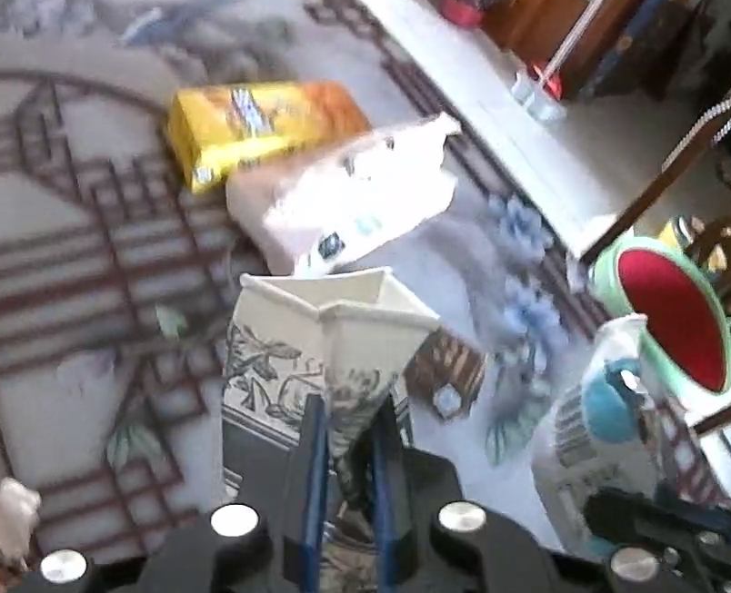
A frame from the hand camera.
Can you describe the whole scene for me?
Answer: A dark gripper is reaching over a surface covered with a floral and lattice pattern, where a squashed patterned paper cup, soft packets and a small brown item are lying. Another crumpled white and blue item is at the right, held by or close to a second dark gripper-like part. Beyond the edge of the surface there is a floor with a round green-rimmed object with a red inside and some wooden furniture.
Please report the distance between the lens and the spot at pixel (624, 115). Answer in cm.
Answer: Around 260.6cm
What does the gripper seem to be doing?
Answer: Gripping a crushed paper cup
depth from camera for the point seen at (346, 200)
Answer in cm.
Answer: Around 34.0cm
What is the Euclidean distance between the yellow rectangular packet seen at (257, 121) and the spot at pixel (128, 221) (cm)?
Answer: Around 10.4cm
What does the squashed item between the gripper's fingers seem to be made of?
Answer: Paper or thin card
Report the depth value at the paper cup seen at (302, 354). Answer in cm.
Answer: Around 11.6cm
